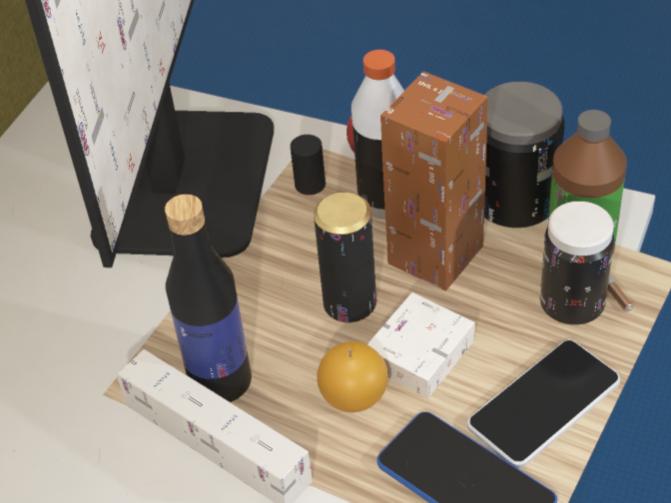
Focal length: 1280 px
<question>What is the true 3D distance from pixel <300, 124> to the box located at <216, 428>? Use a full sentence.</question>
<answer>Going straight from pixel <300, 124> to the box located at <216, 428> covers 45.8 cm.</answer>
<question>Has the monitor located at <120, 116> got more than 300 cm of space between it and the camera? True or false?</question>
<answer>false</answer>
<question>What's the z-distance of pixel <300, 124> from the camera? Use a full sentence.</question>
<answer>In camera coordinates, pixel <300, 124> has a depth of 145.8 cm.</answer>
<question>Is pixel <234, 157> more remote from the camera than pixel <186, 201>? True or false?</question>
<answer>true</answer>
